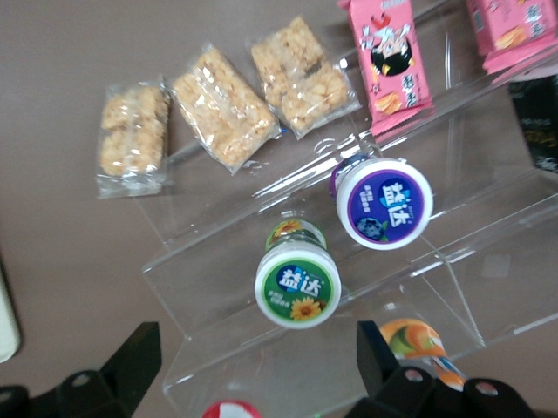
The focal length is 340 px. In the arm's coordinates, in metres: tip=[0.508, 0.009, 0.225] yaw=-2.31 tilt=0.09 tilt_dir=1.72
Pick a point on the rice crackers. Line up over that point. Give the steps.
Rice crackers: at (225, 106)
Going straight down, the gripper lands at: (273, 276)
Gap right in the picture ≈ -0.056 m
Gap up in the picture ≈ 0.116 m
Picture right, in the arm's axes = (cos(yaw), sin(yaw)) = (cos(-2.31), sin(-2.31)) = (-0.674, -0.739)
Picture up, in the arm's axes = (-sin(yaw), cos(yaw)) = (0.739, -0.674)
Move = gap right × picture right + gap up × picture up = -0.056 × (-0.674, -0.739) + 0.116 × (0.739, -0.674) = (0.123, -0.037) m
Goal = tip + move = (0.508, 0.009) + (0.123, -0.037) = (0.631, -0.028) m
Distance to move = √(0.123² + (-0.037)²) = 0.128 m
Lined up before the move (within 0.02 m)? 0.128 ≥ 0.02, so no
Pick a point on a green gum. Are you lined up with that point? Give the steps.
Green gum: at (297, 286)
Going straight down, the gripper lands at: (273, 276)
Gap right in the picture ≈ 0.015 m
Gap up in the picture ≈ -0.008 m
Picture right, in the arm's axes = (cos(yaw), sin(yaw)) = (cos(-2.31), sin(-2.31)) = (-0.674, -0.739)
Picture up, in the arm's axes = (-sin(yaw), cos(yaw)) = (0.739, -0.674)
Move = gap right × picture right + gap up × picture up = 0.015 × (-0.674, -0.739) + (-0.008) × (0.739, -0.674) = (-0.016, -0.006) m
Goal = tip + move = (0.508, 0.009) + (-0.016, -0.006) = (0.492, 0.003) m
Distance to move = √((-0.016)² + (-0.006)²) = 0.017 m
Lined up (within 0.02 m)? 0.017 < 0.02, so yes
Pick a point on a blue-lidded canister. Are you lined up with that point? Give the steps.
Blue-lidded canister: at (384, 203)
Going straight down, the gripper lands at: (273, 276)
Gap right in the picture ≈ 0.067 m
Gap up in the picture ≈ 0.046 m
Picture right, in the arm's axes = (cos(yaw), sin(yaw)) = (cos(-2.31), sin(-2.31)) = (-0.674, -0.739)
Picture up, in the arm's axes = (-sin(yaw), cos(yaw)) = (0.739, -0.674)
Move = gap right × picture right + gap up × picture up = 0.067 × (-0.674, -0.739) + 0.046 × (0.739, -0.674) = (-0.011, -0.081) m
Goal = tip + move = (0.508, 0.009) + (-0.011, -0.081) = (0.497, -0.072) m
Distance to move = √((-0.011)² + (-0.081)²) = 0.082 m
Lined up (within 0.02 m)? 0.082 ≥ 0.02, so no
